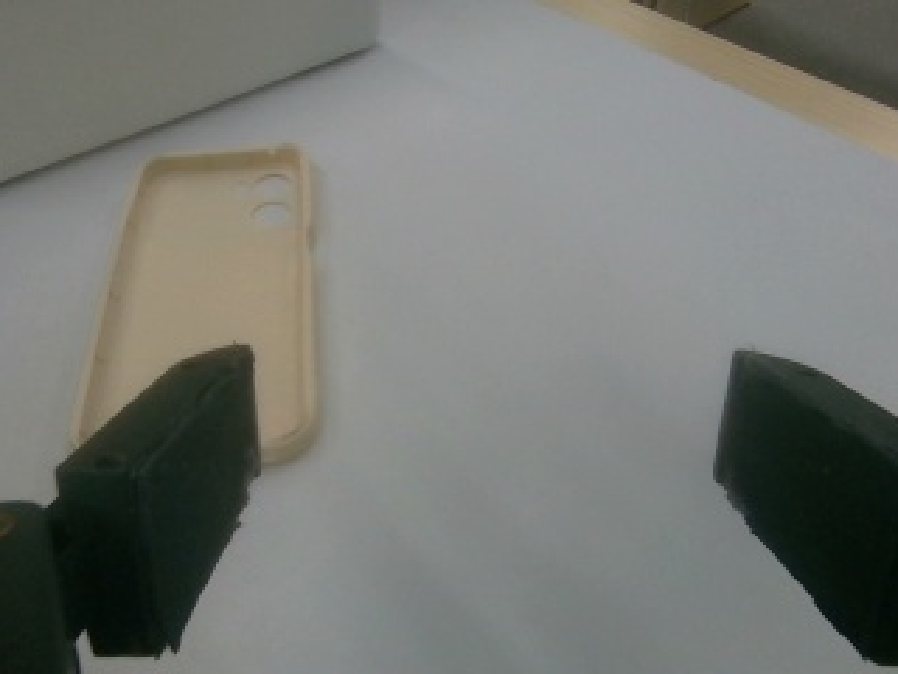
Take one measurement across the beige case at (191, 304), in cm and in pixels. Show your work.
Actual span ~ 8.5 cm
Edge pixels: (105, 304), (312, 304)
Span in pixels = 312 - 105 = 207 px
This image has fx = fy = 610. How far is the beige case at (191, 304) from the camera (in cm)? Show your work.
Distance from the camera = focal length * actual span / span in pixels = 610 * 8.5 / 207 = 25.0 cm
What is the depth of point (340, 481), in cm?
19.9
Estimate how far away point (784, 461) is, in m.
0.082
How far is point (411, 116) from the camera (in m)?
0.333
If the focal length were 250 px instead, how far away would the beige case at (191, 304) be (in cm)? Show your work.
Distance from the camera = focal length * actual span / span in pixels = 250 * 8.5 / 207 = 10.3 cm
